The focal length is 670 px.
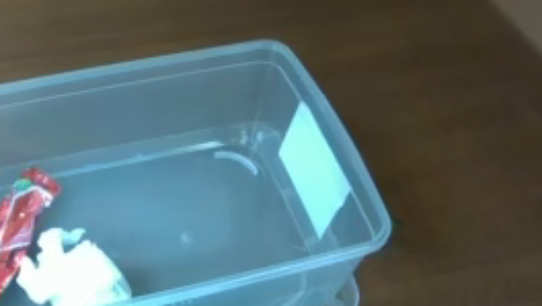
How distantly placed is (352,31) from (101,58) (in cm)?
24.6

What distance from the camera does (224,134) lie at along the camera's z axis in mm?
551

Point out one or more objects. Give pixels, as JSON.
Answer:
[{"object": "clear tub", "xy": [315, 171]}]

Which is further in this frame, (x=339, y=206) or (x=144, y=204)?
(x=144, y=204)

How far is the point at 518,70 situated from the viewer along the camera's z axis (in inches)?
27.17

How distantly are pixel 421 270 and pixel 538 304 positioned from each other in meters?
0.08

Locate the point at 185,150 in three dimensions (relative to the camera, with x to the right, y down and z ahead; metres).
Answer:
(-0.070, -0.002, 0.542)

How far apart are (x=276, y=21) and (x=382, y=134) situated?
0.531 feet

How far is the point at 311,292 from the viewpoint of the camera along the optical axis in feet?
1.42

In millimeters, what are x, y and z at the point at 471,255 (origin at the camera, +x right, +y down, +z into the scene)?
(146, 78, 541)

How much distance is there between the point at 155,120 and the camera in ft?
1.67

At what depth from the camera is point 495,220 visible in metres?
0.57

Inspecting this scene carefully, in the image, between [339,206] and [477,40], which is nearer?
[339,206]

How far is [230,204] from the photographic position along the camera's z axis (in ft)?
1.71

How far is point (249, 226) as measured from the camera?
51.1cm

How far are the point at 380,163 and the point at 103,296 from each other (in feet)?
0.88

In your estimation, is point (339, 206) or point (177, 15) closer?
point (339, 206)

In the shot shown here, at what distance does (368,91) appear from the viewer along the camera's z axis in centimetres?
63.9
